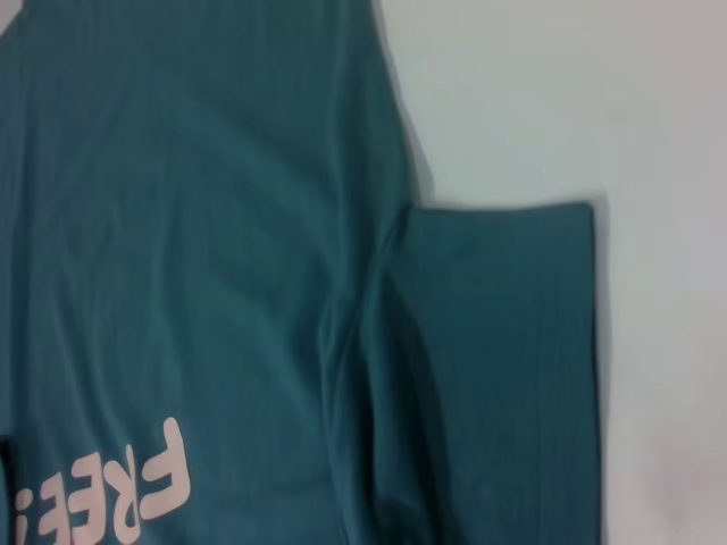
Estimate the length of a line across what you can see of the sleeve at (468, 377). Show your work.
Physical span ≈ 10.2 cm
Edges: (337, 381), (596, 374)
Span in pixels = √((596 − 337)² + (381 − 374)²) = 259 px
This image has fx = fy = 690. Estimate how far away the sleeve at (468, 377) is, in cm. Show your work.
Depth = focal length × physical span / span in pixels = 690 × 10.2 / 259 = 27.2 cm
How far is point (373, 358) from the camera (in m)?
0.28
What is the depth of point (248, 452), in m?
0.33
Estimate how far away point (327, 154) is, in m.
0.34
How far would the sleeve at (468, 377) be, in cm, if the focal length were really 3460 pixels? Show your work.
Depth = focal length × physical span / span in pixels = 3460 × 10.2 / 259 = 136.3 cm
